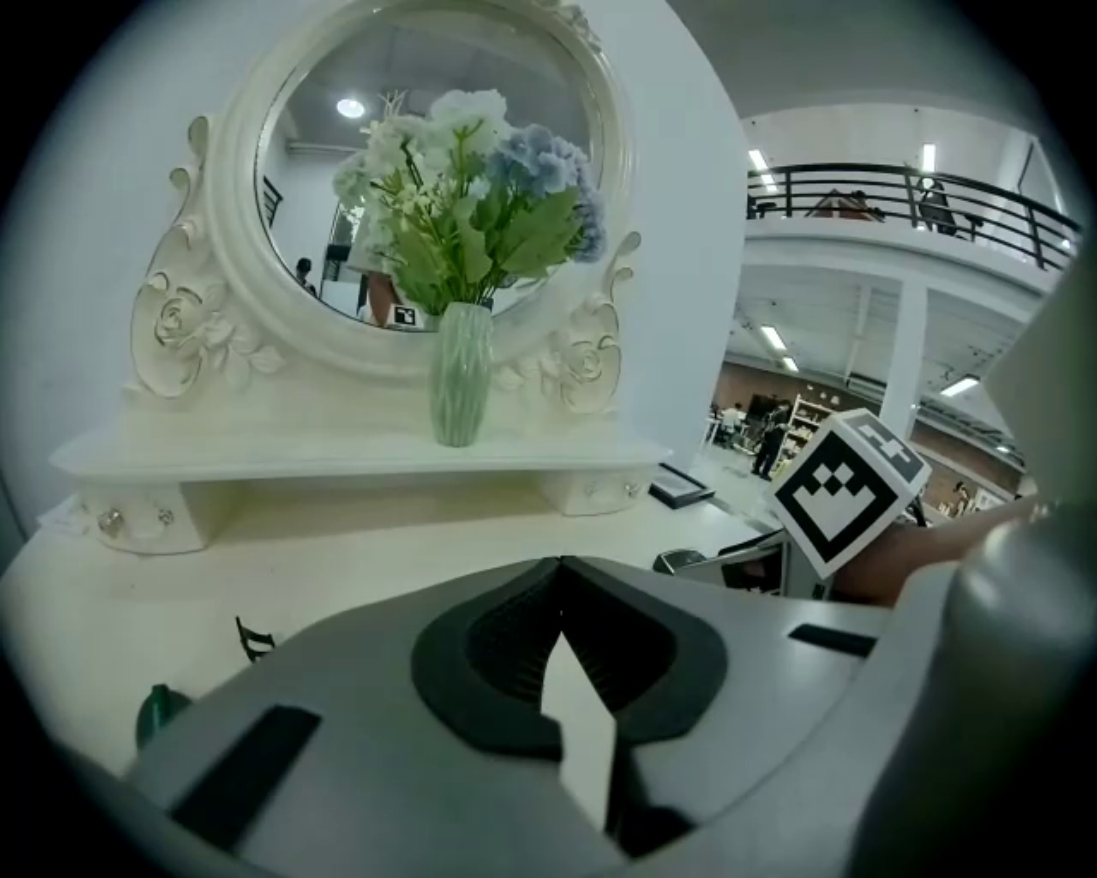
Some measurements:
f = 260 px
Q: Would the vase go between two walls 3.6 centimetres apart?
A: No.
